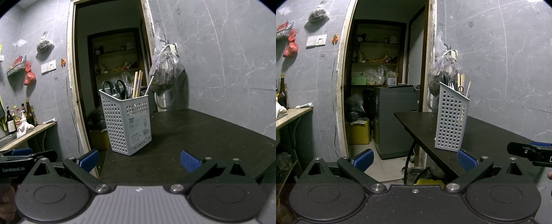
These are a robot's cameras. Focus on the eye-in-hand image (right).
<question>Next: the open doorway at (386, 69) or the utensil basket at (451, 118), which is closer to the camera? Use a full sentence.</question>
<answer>Out of the open doorway at (386, 69) and the utensil basket at (451, 118), closest to the camera is the utensil basket.</answer>
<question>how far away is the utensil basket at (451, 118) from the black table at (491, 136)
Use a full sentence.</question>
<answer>The utensil basket at (451, 118) lies at a distance from the black table at (491, 136) of about 0.282 meters.</answer>
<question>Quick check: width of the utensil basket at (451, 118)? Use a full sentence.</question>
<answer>A gripper closing on the utensil basket at (451, 118) needs an opening of about 0.076 meters.</answer>
